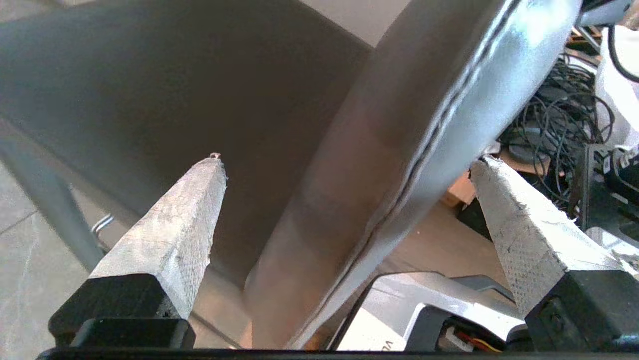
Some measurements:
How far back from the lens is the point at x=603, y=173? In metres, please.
Approximately 0.432 metres
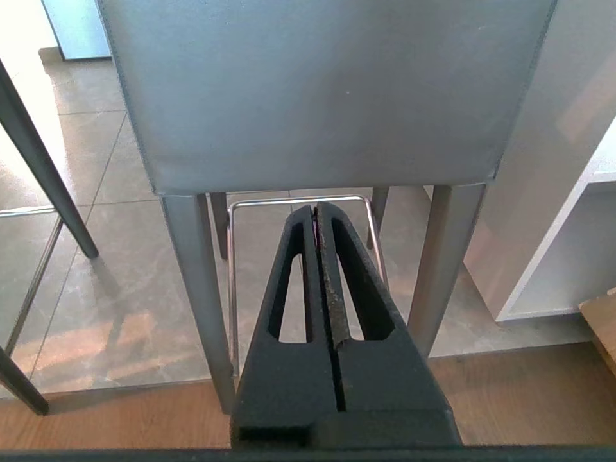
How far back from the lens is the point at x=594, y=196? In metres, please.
Approximately 1.065 metres
